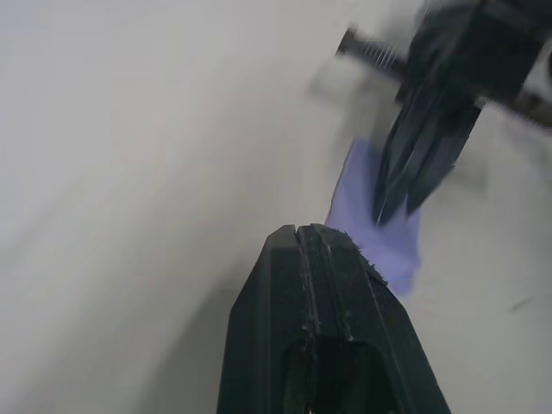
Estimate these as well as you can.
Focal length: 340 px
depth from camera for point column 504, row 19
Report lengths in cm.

13.6 centimeters.

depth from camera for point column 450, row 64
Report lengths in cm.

14.2 centimeters.

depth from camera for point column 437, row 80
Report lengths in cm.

14.9 centimeters.

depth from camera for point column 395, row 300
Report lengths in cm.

6.7 centimeters.

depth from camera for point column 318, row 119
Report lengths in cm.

20.4 centimeters.

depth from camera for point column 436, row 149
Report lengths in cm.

16.0 centimeters.

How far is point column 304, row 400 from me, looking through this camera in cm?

5.6 centimeters.

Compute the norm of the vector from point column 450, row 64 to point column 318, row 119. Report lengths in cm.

7.9 centimeters.

